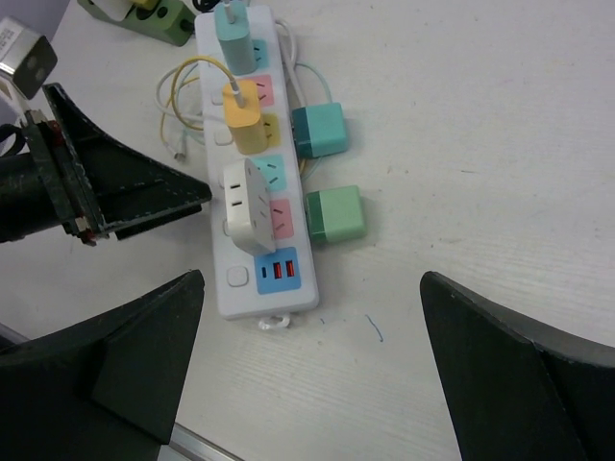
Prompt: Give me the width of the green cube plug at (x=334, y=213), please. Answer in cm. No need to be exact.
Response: 4 cm

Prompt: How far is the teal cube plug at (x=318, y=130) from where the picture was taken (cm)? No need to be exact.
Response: 33 cm

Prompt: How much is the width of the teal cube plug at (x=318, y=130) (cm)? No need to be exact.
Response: 5 cm

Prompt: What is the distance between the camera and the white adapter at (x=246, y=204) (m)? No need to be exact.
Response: 0.25 m

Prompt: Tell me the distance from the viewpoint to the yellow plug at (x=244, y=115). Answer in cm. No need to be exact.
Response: 29 cm

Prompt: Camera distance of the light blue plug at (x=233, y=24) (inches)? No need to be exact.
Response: 12 in

